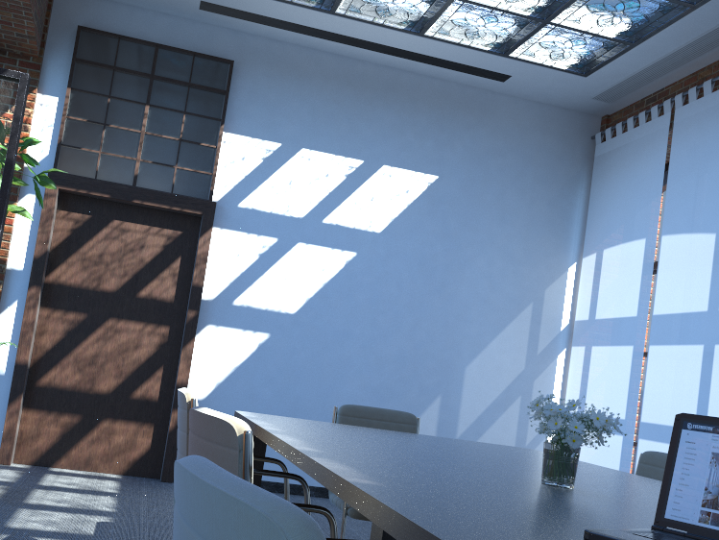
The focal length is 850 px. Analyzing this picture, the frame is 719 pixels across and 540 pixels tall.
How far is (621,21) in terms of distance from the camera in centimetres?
651

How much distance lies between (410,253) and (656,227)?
2163 mm

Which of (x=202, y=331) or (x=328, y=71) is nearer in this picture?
(x=202, y=331)

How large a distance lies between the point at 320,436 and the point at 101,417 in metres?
4.17

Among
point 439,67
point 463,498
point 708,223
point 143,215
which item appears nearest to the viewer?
point 463,498

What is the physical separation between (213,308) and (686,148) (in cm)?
415

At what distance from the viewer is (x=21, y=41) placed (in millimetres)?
7008

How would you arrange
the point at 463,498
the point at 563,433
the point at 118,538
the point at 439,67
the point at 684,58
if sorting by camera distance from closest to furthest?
the point at 463,498 → the point at 563,433 → the point at 118,538 → the point at 684,58 → the point at 439,67

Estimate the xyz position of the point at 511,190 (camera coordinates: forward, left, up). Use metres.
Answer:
(8.23, -1.46, 0.76)

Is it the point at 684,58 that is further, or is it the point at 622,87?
the point at 622,87

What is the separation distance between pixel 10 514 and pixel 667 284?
5.06m

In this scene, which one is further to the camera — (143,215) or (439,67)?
(439,67)

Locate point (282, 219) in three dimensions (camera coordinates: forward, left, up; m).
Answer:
(7.65, 0.69, 0.45)

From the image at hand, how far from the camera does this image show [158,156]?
291 inches

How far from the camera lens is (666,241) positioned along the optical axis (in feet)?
22.7

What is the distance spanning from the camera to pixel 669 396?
650 cm

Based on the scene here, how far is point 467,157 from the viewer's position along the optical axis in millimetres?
8147

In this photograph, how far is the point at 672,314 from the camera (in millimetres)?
6663

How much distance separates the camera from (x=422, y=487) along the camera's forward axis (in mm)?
2188

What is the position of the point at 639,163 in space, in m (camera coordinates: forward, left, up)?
(7.54, -2.47, 0.93)

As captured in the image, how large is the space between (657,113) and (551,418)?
212 inches

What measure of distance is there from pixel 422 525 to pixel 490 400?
21.5 feet

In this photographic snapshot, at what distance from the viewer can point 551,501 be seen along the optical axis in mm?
2304
